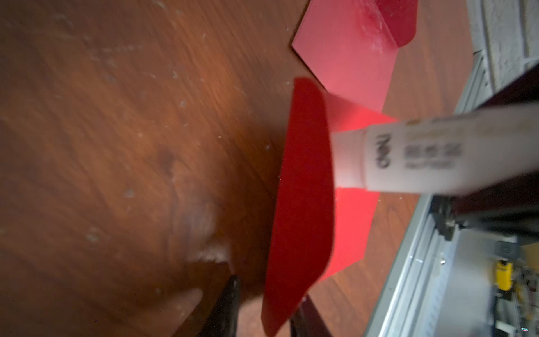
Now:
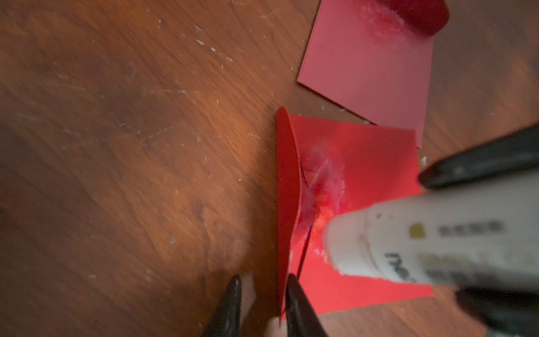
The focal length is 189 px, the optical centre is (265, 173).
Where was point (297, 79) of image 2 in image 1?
[291, 43]
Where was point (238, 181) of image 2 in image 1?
[218, 138]
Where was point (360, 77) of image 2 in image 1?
[343, 64]
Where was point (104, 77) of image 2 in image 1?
out of view
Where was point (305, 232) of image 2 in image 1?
moved
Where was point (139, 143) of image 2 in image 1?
[88, 55]
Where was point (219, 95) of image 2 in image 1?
[206, 28]
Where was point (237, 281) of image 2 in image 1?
on the gripper
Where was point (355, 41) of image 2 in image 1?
[345, 27]
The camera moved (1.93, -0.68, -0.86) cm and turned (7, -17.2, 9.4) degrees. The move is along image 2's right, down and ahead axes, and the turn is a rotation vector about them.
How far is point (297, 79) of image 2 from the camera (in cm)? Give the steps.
In image 1: (291, 43)
Lens distortion: small, but non-square pixels can throw off triangulation
Depth by eye ≈ 12.7 cm
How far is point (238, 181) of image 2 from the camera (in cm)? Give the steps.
In image 1: (218, 138)
Lens distortion: small
Without the rotation = (218, 138) rotated by (-7, 17.2, -9.4) degrees = (273, 165)
Shift in x = 273 - 238 = 35 px
Pixels from centre = 273 - 265 = 8 px
Depth = (focal length × move right - pixels from centre × move ahead) / shift = (189 × 1.93 - 8 × (-0.86)) / 35 = (364.77 - (-6.88)) / 35 = 371.65 / 35 = 10.6 cm
